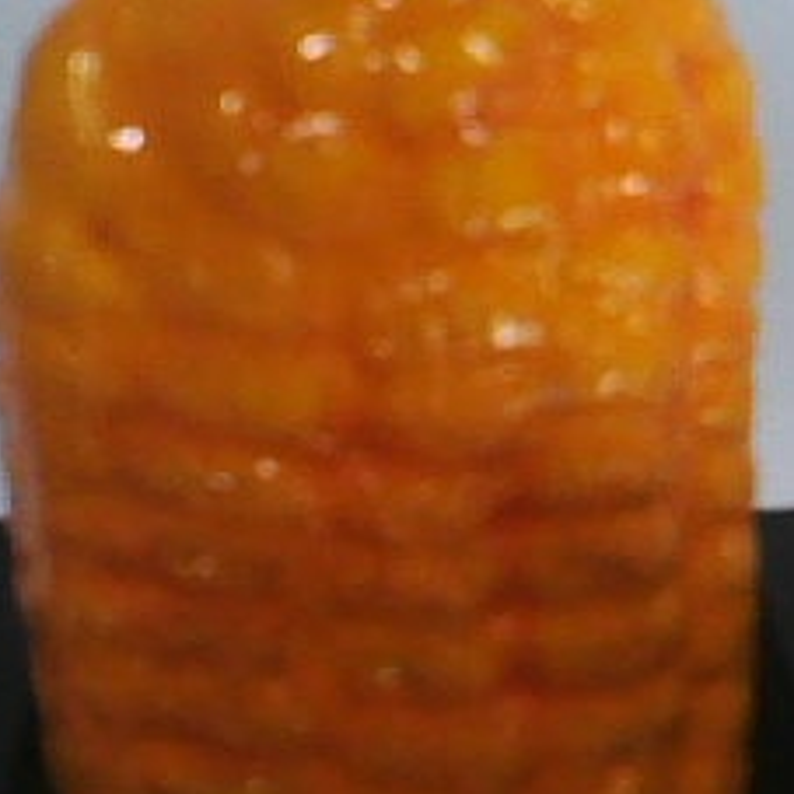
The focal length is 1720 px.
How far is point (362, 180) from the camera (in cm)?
8.4
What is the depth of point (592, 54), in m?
0.088
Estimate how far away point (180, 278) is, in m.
0.086
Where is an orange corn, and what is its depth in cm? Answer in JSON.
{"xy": [372, 229], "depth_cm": 8.4}
